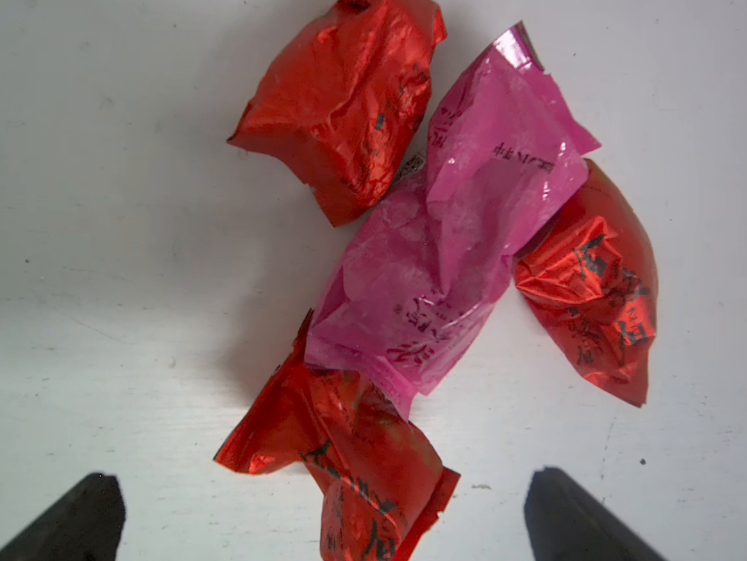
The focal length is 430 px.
Tell me which is closer to the gripper: the red packet @ (585, 276) or the red tea bag @ (324, 421).
red tea bag

how much to nudge the hand left or right for the pink tea bag @ (418, 285)
Report lengths in inches.
right: 1.1

how far do I still have to push forward to be even with the pink tea bag @ (418, 285)
Report lengths in inches. Digits only.
2.1

